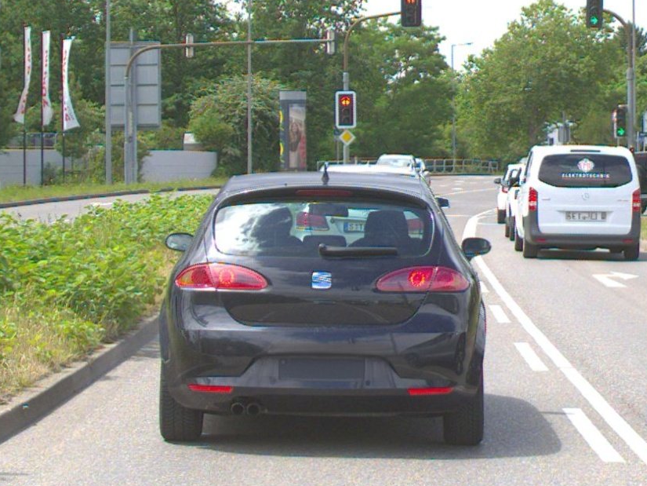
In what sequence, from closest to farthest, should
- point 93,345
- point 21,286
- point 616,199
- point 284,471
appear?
point 284,471 < point 93,345 < point 21,286 < point 616,199

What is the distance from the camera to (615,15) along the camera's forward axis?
72.5 meters

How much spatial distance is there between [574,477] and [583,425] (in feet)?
8.67

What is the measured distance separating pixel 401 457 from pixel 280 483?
4.69ft

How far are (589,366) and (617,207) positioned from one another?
22609 millimetres

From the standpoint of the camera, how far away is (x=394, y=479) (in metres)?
12.9

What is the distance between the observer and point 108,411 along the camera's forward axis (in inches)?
637

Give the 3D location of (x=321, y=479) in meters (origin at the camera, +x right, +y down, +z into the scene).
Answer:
(-0.01, 1.12, 12.89)

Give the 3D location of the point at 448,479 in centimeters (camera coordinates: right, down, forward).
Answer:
(61, 113, 1302)

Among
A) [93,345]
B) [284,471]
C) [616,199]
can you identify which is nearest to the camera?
[284,471]

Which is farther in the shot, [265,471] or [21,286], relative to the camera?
[21,286]

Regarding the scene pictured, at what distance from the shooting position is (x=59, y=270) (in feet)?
66.0

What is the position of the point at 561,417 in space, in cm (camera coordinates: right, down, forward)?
(144, 104, 1623)

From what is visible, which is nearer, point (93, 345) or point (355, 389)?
point (355, 389)

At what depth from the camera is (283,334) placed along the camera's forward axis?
1335 cm

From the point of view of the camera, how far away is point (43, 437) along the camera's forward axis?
14.6 meters

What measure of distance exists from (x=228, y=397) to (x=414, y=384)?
0.93 metres

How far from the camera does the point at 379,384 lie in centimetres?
1343

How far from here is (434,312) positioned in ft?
44.4

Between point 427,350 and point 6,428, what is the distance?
87.2 inches

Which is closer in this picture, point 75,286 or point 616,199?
point 75,286

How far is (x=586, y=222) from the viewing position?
140 ft

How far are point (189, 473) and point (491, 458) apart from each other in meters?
1.84
